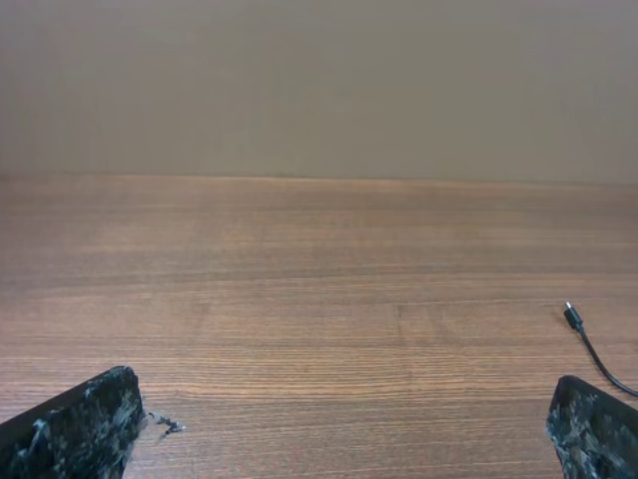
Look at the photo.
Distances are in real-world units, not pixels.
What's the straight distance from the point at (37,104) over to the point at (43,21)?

Around 10cm, point to point.

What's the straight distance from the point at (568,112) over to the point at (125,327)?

Around 59cm, point to point.

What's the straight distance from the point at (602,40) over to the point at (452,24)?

Around 20cm, point to point.

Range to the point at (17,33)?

The camera is 54cm from the point at (17,33).

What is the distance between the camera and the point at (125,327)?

It's roughly 35cm from the lens.

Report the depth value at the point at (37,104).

58cm.

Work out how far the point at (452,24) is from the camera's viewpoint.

Depth: 51cm.

